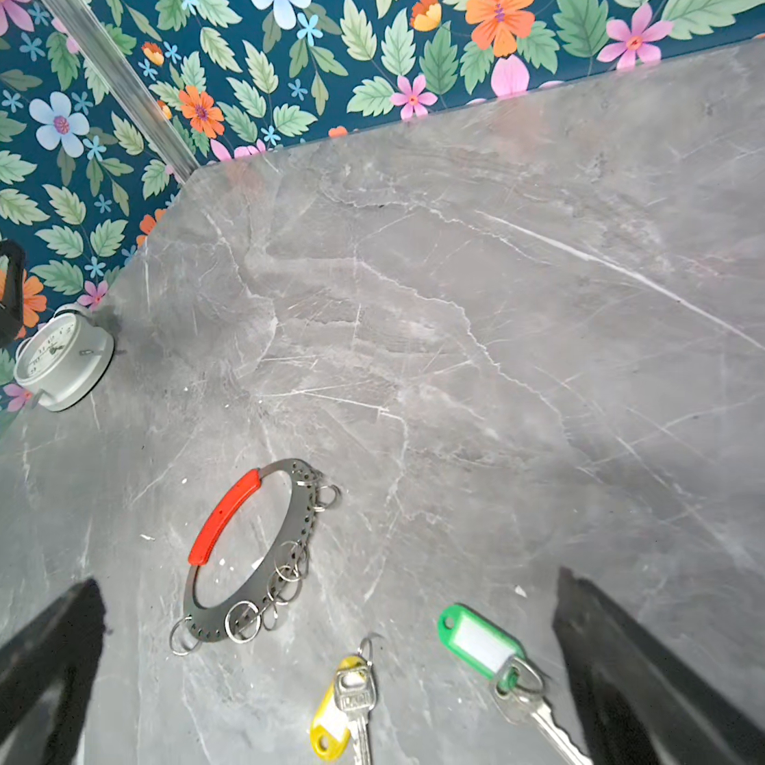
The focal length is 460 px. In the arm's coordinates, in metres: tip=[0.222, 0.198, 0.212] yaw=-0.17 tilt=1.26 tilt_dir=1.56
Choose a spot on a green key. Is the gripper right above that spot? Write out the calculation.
Green key: at (484, 643)
Going straight down, the gripper lands at: (516, 715)
Error right in the image: about -0.007 m
Error up in the image: about 0.029 m
Image right, in the arm's axes = (cos(yaw), sin(yaw)) = (cos(-0.17), sin(-0.17)) = (0.986, -0.169)
Image up, in the arm's axes = (-sin(yaw), cos(yaw)) = (0.169, 0.986)
Move = error right * image right + error up * image up = -0.007 * (0.986, -0.169) + 0.029 * (0.169, 0.986) = (-0.002, 0.030) m
Target = tip + move = (0.222, 0.198) + (-0.002, 0.030) = (0.220, 0.228) m
Length of the move = sqrt((-0.002)^2 + 0.030^2) = 0.030 m
Lined up (within 0.02 m)? 0.030 >= 0.02, so no
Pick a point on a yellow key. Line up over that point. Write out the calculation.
Yellow key: at (340, 708)
Going straight down, the gripper lands at: (516, 715)
Error right in the image: about -0.094 m
Error up in the image: about 0.008 m
Image right, in the arm's axes = (cos(yaw), sin(yaw)) = (cos(-0.17), sin(-0.17)) = (0.986, -0.169)
Image up, in the arm's axes = (-sin(yaw), cos(yaw)) = (0.169, 0.986)
Move = error right * image right + error up * image up = -0.094 * (0.986, -0.169) + 0.008 * (0.169, 0.986) = (-0.091, 0.024) m
Target = tip + move = (0.222, 0.198) + (-0.091, 0.024) = (0.131, 0.222) m
Length of the move = sqrt((-0.091)^2 + 0.024^2) = 0.094 m
Lined up already (within 0.02 m)? 0.094 >= 0.02, so no
